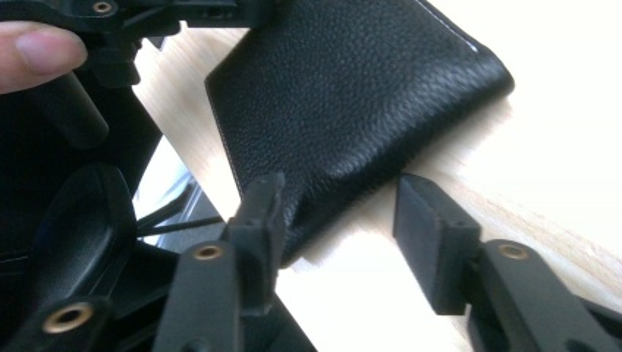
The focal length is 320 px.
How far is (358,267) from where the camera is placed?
0.120 m

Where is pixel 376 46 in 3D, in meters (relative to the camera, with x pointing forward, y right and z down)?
(0.114, 0.024, -0.047)

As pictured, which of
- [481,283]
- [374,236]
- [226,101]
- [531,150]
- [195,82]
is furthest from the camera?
[195,82]

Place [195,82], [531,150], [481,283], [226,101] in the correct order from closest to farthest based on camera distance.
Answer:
[481,283], [531,150], [226,101], [195,82]

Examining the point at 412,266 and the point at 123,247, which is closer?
the point at 412,266

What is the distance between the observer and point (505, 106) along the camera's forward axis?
3.82 inches

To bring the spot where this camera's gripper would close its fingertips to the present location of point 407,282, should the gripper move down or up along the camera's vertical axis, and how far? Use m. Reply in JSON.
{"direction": "down", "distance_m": 0.030}

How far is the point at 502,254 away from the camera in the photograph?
6.4 cm

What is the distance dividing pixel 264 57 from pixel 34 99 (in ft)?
0.395

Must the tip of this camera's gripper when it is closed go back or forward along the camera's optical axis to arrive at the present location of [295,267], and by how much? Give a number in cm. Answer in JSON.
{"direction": "forward", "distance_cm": 2.5}

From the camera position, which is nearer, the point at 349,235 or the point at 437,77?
the point at 437,77

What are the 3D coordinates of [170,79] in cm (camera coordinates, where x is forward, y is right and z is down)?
(21.9, -9.6, -6.6)

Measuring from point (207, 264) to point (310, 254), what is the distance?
0.075m

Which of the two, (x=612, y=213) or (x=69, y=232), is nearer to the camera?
(x=612, y=213)

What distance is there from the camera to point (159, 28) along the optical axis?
0.134 metres

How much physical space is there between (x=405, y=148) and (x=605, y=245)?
56mm

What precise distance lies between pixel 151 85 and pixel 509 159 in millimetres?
234

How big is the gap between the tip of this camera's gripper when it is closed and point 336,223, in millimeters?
14

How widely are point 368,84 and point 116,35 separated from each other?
9.9cm

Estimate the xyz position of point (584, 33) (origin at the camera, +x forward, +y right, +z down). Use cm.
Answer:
(8.7, 7.6, -3.9)

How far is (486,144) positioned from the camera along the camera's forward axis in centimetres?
9.9

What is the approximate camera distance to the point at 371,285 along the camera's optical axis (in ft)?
0.379

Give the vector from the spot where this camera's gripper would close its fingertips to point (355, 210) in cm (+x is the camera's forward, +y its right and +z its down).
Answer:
(0.8, 0.8, 0.7)

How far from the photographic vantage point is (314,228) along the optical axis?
12.0 centimetres

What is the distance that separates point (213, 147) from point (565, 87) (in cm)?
15.7

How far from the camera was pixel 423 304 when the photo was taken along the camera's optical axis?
104 millimetres

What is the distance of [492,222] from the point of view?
0.095 metres
